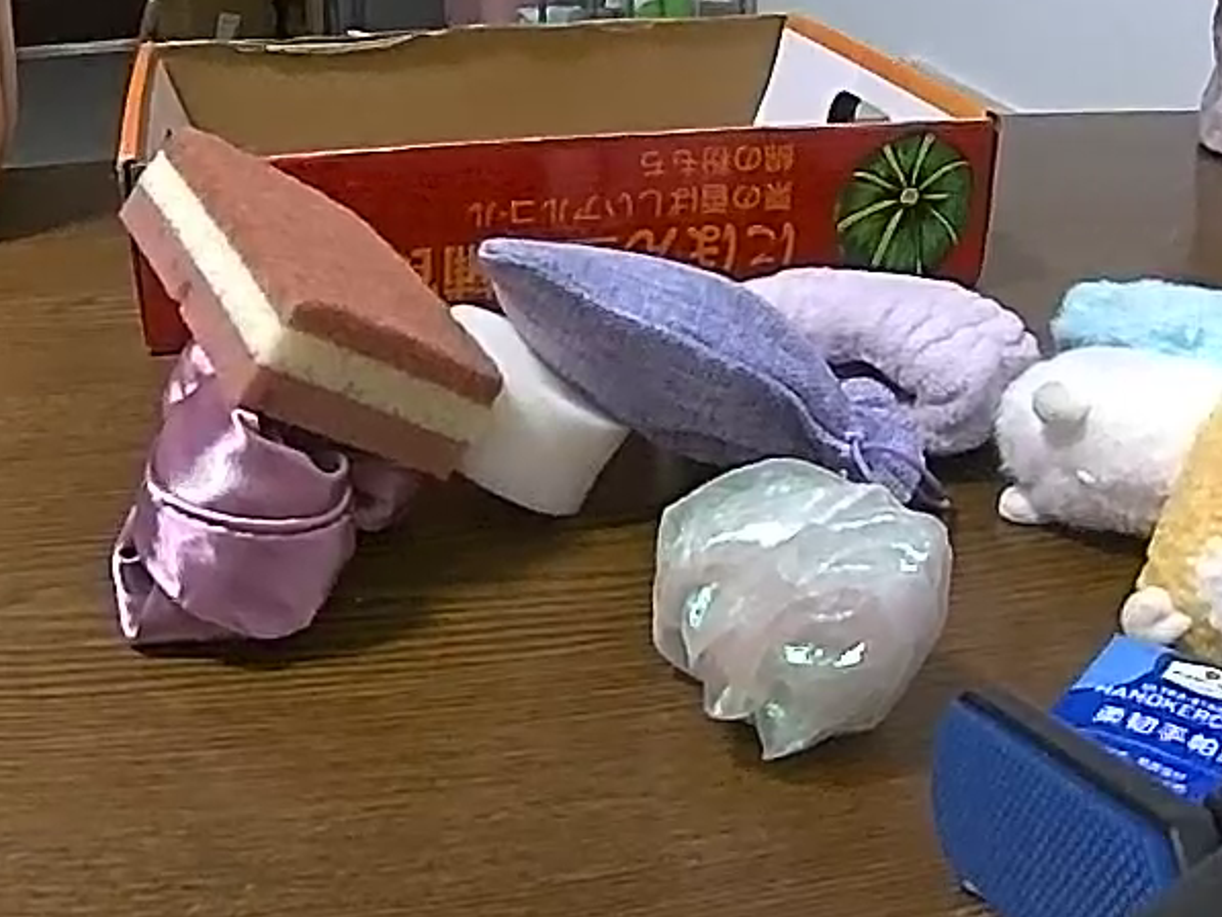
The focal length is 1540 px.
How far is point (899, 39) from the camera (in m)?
1.761
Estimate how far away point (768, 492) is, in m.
0.325
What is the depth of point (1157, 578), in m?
0.327
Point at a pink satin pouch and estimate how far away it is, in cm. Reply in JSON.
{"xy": [236, 531], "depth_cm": 34.5}
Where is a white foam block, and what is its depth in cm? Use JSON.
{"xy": [541, 430], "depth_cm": 39.8}
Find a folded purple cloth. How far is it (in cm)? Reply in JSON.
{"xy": [909, 328], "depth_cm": 43.2}
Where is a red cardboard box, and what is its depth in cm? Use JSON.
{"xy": [559, 162], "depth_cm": 53.0}
